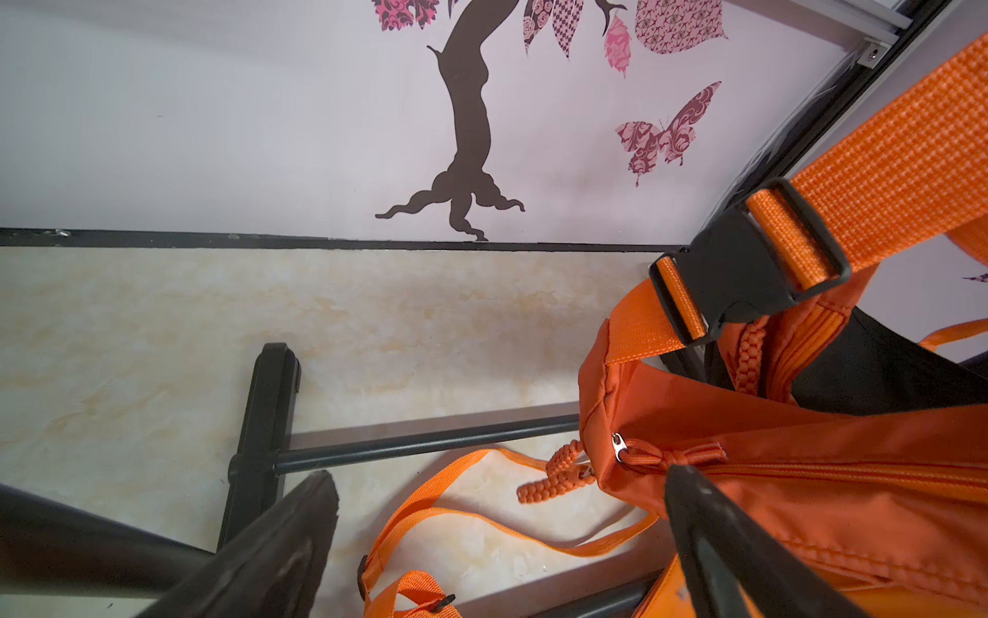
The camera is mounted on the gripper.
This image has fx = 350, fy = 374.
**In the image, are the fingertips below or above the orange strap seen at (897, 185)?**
below

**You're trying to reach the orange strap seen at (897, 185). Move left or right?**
right

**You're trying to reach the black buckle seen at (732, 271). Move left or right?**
right

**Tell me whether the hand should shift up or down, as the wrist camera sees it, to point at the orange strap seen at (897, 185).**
up

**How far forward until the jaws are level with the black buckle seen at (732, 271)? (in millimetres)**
68

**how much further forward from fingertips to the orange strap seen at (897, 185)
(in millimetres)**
49

